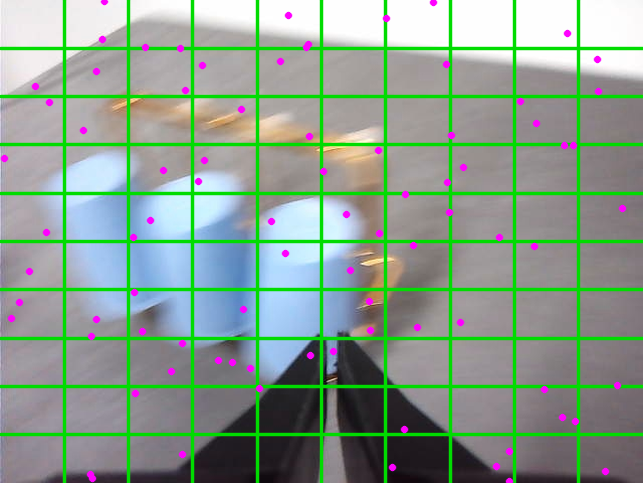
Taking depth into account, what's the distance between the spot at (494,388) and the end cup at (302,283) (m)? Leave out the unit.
0.181
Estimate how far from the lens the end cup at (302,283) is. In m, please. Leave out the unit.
0.263
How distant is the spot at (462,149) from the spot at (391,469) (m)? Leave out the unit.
0.513
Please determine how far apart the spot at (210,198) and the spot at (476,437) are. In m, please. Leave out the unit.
0.247
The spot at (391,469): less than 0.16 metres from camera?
yep
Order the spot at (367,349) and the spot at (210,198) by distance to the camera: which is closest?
spot at (210,198)
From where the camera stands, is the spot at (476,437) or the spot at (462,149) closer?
spot at (476,437)
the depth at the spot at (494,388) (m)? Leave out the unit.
0.340
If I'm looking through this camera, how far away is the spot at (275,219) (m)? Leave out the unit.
0.276
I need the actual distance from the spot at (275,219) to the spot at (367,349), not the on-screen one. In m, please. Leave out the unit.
0.156
